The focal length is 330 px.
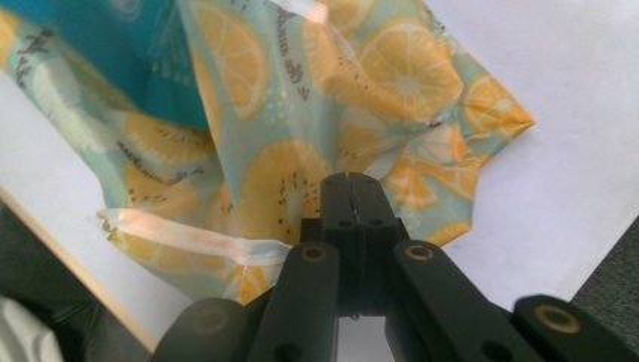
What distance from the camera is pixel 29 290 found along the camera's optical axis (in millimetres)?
437

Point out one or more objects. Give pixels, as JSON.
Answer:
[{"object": "fruit-print bag", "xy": [339, 91]}]

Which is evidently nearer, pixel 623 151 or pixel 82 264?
pixel 623 151

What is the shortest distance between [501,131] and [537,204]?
5.7cm

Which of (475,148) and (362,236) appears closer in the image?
(362,236)

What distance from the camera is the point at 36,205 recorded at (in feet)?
0.990

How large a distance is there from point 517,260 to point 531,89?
0.119 m

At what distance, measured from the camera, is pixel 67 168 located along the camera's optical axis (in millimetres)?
295

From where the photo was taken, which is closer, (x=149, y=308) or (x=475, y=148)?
(x=475, y=148)

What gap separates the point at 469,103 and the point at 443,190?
6.8 cm

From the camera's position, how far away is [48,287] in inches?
17.33

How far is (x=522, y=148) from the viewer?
0.227 metres

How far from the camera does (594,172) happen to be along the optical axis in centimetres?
21.8

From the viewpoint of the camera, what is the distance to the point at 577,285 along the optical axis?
21.5cm

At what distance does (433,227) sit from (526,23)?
0.167 metres

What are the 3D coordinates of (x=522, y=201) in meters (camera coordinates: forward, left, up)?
(0.225, -0.140, -0.014)

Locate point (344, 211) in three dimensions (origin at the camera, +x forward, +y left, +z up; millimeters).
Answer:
(89, -7, -8)

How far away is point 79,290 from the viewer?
449 mm
